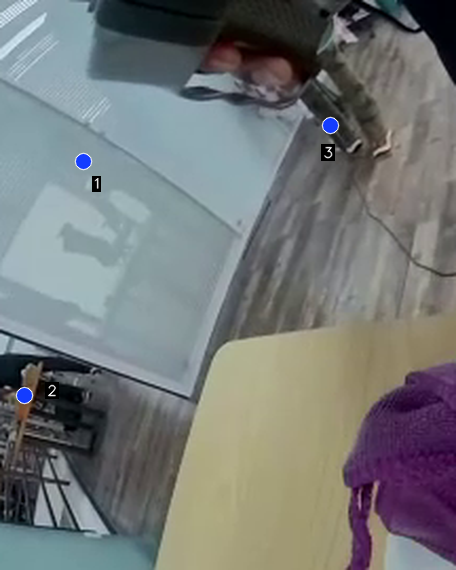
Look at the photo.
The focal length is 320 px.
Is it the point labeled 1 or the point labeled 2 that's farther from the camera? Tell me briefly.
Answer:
The point labeled 2 is more distant.
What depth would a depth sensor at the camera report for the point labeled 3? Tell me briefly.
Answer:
1.95 metres, roughly.
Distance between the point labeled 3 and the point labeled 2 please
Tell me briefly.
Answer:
I get 2.99 metres.
